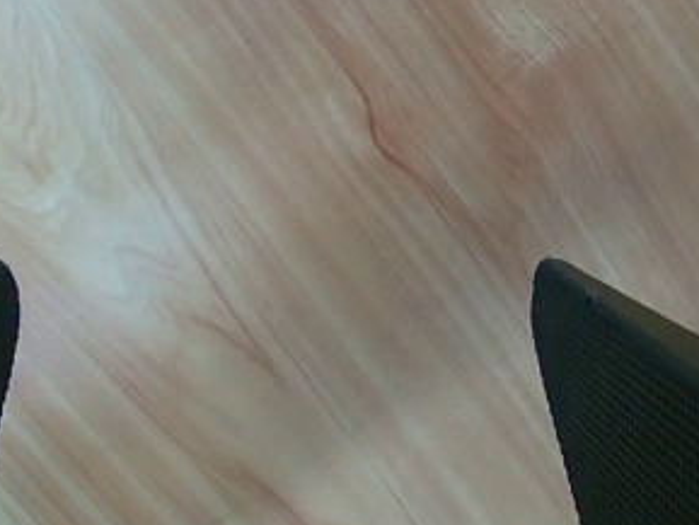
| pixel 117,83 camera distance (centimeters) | 23.7 |
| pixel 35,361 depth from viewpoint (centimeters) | 25.8 |
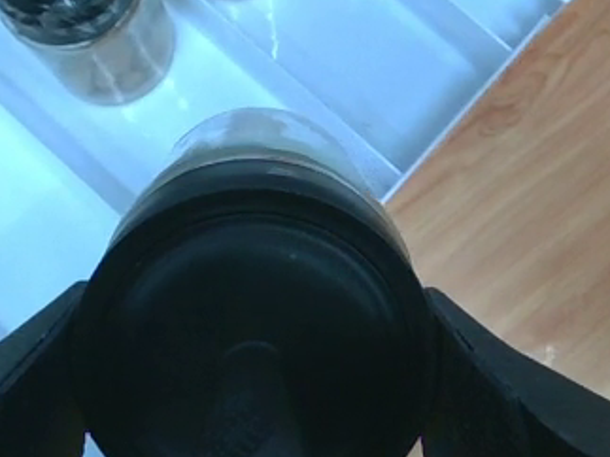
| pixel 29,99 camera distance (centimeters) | 36.7 |
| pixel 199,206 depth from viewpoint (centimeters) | 11.6 |
